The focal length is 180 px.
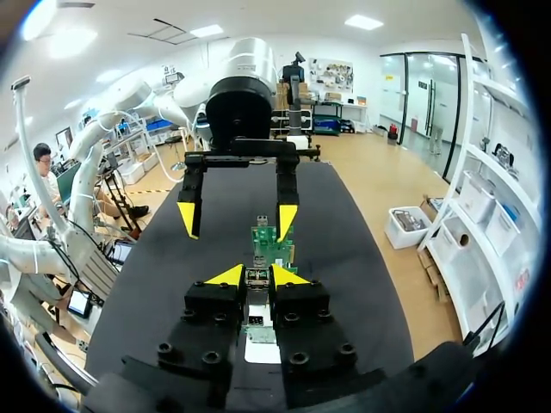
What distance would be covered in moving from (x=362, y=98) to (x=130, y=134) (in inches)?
207.66

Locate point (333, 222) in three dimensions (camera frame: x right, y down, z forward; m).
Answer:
(0.187, 0.057, 0.474)

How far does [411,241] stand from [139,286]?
1.705 m

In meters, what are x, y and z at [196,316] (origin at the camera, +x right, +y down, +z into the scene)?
(-0.030, 0.051, 0.065)

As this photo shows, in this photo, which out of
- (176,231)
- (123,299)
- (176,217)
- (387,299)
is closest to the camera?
(387,299)

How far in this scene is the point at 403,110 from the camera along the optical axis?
2946 mm

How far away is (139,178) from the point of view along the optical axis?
265.3 cm

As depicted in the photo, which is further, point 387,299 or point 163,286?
point 163,286

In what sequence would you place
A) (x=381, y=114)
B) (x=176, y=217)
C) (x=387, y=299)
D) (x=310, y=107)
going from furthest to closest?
(x=381, y=114), (x=310, y=107), (x=176, y=217), (x=387, y=299)

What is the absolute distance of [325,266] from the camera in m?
0.367

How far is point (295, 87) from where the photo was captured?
2.117 meters

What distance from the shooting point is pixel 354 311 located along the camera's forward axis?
26.7 cm

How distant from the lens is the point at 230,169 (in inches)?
31.34

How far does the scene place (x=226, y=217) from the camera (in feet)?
1.749

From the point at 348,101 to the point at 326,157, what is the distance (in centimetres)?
229.1

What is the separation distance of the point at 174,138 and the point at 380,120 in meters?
4.933

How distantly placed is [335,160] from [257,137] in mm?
2664

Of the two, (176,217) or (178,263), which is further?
(176,217)

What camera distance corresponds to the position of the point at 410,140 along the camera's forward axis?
3.055m

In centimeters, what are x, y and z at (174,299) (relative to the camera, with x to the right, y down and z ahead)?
(-19.6, 21.2, 31.5)

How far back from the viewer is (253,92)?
0.144 meters

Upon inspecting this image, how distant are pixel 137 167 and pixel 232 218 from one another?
3.052 metres
